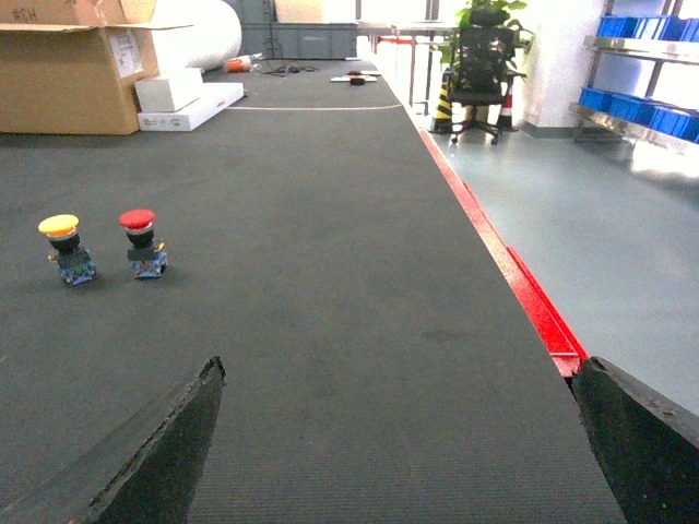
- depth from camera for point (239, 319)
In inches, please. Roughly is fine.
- It's about 18 in away.
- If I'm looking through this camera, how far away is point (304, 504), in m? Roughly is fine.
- About 0.30 m.
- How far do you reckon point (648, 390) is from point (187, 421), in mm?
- About 91 mm, straight-line.
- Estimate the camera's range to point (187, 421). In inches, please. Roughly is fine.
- Close to 3 in.
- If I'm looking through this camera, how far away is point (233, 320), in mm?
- 467 mm or so.
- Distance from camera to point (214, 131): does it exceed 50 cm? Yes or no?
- yes
